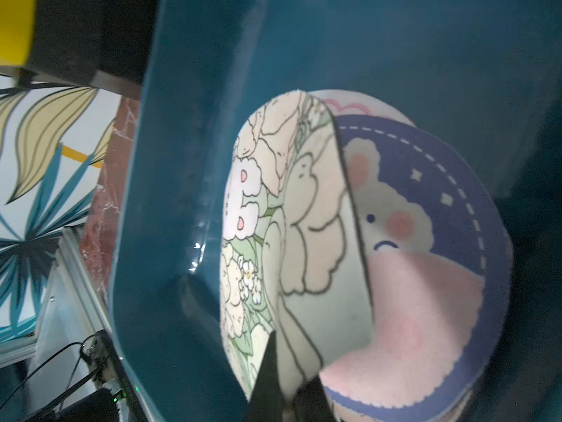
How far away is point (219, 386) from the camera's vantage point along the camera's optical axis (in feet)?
0.641

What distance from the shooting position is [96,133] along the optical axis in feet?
1.335

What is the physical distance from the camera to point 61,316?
454 mm

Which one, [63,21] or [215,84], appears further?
[215,84]

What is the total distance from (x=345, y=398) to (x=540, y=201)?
14.2cm

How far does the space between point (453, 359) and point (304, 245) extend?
9.8 cm

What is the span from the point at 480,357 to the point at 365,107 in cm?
13.2

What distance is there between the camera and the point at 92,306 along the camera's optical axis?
395mm

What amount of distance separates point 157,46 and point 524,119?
0.729ft

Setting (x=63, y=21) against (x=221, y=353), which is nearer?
(x=63, y=21)

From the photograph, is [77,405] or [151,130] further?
[77,405]

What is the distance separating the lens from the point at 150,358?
0.198 m

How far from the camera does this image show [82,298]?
41.6 cm

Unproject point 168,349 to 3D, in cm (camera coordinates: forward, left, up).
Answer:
(20.9, 9.7, -11.2)

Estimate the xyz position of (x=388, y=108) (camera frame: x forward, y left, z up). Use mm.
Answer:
(141, -65, 58)

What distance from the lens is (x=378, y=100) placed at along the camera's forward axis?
14.5 centimetres

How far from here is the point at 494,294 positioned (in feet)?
0.332

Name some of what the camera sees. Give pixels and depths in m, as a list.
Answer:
- blue bear coaster (429,219): 0.122 m
- floral coaster (305,226): 0.066 m
